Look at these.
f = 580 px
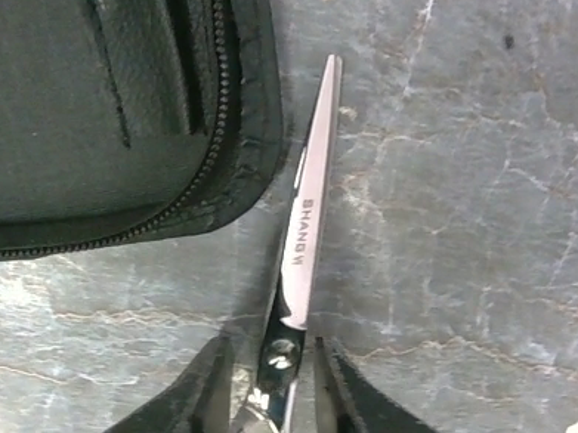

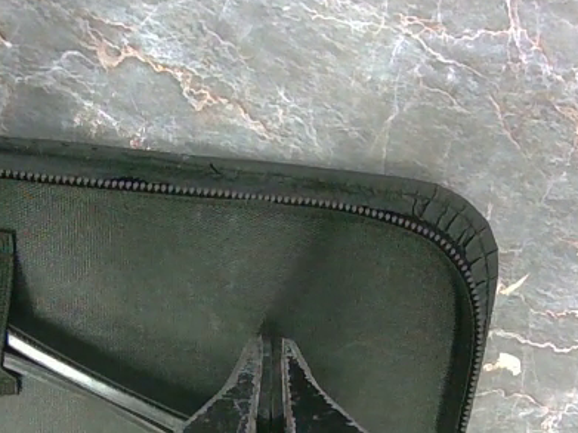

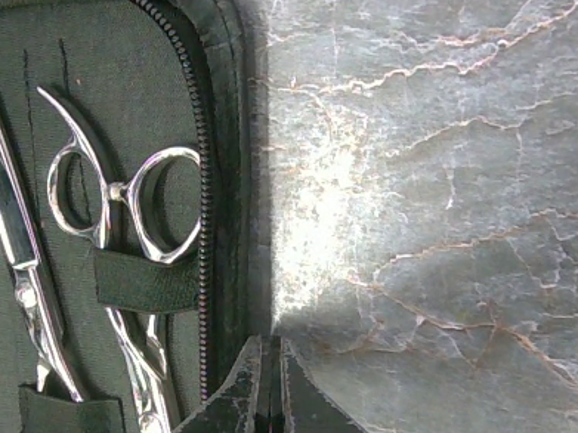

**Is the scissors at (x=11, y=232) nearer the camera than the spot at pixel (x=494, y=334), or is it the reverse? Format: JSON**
{"result": "spot at pixel (x=494, y=334)"}

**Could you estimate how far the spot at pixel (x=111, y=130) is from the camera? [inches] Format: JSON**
{"result_in": 6.3}

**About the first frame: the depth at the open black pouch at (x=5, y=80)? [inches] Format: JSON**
{"result_in": 5.2}

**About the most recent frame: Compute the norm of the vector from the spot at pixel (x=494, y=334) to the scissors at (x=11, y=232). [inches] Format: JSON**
{"result_in": 5.5}

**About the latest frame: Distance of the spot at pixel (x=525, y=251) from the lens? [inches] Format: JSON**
{"result_in": 4.9}

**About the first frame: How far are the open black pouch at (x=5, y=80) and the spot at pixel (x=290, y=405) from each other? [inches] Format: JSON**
{"result_in": 4.1}

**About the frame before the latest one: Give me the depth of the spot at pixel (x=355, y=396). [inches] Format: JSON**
{"result_in": 6.2}

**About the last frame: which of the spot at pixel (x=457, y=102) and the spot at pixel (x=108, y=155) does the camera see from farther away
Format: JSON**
{"result": "spot at pixel (x=108, y=155)"}

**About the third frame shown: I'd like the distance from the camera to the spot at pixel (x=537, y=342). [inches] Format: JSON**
{"result_in": 5.0}

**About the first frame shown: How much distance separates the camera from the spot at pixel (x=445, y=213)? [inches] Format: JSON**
{"result_in": 5.7}

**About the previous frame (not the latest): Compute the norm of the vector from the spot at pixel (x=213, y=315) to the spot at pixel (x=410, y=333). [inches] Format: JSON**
{"result_in": 2.1}

